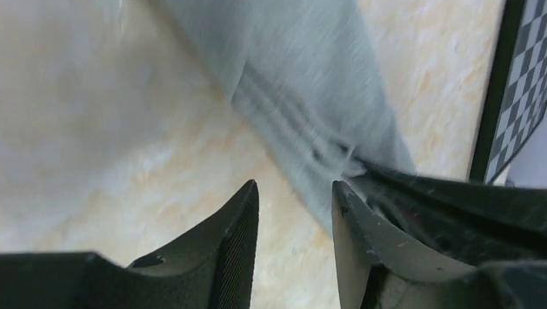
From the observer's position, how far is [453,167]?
44.5cm

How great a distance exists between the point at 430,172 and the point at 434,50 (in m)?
0.145

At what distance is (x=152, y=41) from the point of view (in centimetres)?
14.5

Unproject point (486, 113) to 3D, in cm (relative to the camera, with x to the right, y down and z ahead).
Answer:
(26.7, -5.2, 45.2)

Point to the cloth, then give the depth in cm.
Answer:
(303, 63), 19.9 cm

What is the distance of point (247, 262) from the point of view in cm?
10.7

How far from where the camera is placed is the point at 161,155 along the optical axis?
16.6cm

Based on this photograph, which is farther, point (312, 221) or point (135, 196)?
point (312, 221)

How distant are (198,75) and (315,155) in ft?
0.280

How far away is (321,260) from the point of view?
29.5 cm

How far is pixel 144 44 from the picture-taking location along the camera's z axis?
144 millimetres

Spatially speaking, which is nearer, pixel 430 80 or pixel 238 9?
pixel 238 9

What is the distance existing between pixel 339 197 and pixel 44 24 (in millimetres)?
109

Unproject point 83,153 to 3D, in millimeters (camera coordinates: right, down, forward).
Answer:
(-70, -1, 143)

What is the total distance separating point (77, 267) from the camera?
0.035 meters

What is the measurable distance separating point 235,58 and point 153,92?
3.8 centimetres

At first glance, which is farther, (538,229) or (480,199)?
(480,199)

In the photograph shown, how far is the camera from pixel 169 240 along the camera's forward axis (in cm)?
18.5
